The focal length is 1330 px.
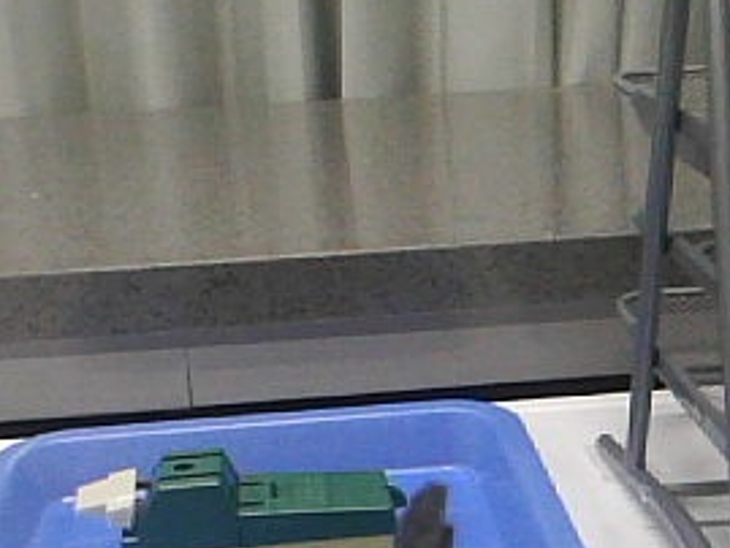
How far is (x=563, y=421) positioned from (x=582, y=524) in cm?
12.0

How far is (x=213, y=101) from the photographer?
137.3 centimetres

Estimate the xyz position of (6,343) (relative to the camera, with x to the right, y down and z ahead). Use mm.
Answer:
(-199, 39, 744)

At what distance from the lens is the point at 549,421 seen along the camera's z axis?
73.0 centimetres

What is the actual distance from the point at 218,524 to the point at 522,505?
13.3 centimetres

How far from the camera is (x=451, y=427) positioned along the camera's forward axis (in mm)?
673

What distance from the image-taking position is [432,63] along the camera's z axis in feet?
4.493

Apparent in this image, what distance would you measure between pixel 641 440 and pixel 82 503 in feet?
0.848

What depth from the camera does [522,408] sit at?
2.472 feet

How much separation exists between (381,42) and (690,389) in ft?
2.773

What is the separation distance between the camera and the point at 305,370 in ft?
2.497

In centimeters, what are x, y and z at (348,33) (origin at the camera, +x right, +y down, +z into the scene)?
(-1.6, -23.7, 133.1)

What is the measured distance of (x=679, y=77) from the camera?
1.759ft

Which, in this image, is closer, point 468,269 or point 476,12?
point 468,269

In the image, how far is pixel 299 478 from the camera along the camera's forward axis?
59.9cm

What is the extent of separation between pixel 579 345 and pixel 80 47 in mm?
778

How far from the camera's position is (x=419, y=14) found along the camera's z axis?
136.8 cm

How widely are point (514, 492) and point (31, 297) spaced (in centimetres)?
30.0

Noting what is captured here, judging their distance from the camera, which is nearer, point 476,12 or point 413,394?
point 413,394

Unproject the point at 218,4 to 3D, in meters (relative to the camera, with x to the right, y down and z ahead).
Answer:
(-0.146, -0.269, 1.351)
